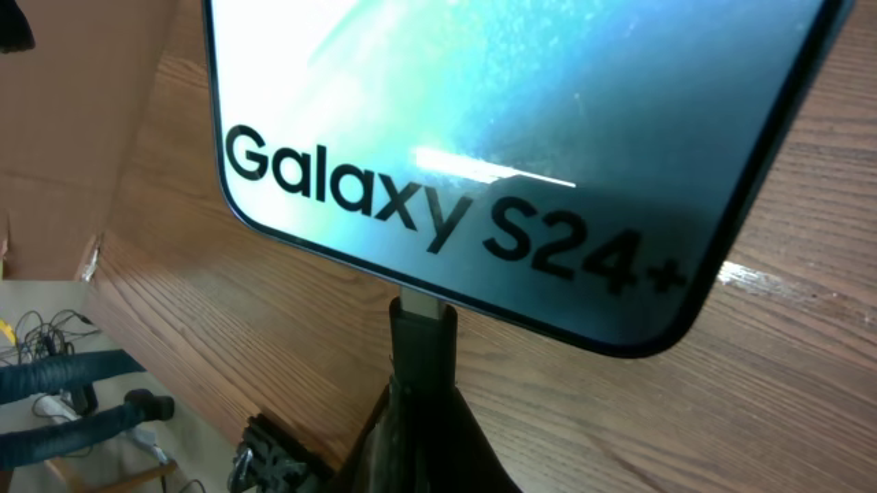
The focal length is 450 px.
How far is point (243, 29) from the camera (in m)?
0.07
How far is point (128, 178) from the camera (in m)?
0.68
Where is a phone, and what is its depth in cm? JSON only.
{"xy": [510, 151], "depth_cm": 5.7}
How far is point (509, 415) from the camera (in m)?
0.41
